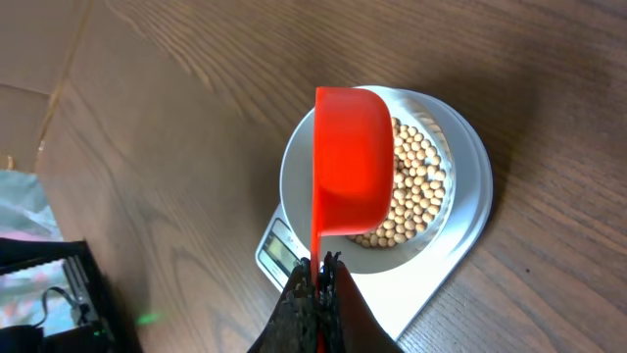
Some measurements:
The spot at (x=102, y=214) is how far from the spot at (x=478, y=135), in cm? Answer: Close to 60.1 cm.
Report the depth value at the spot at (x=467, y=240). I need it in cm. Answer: It's 21.5 cm away.
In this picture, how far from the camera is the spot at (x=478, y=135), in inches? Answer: Roughly 9.4 in.
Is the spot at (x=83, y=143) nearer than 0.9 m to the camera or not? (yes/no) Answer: Yes
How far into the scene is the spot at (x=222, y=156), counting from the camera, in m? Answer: 0.397 m from the camera.
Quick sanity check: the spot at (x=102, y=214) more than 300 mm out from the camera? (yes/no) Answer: Yes
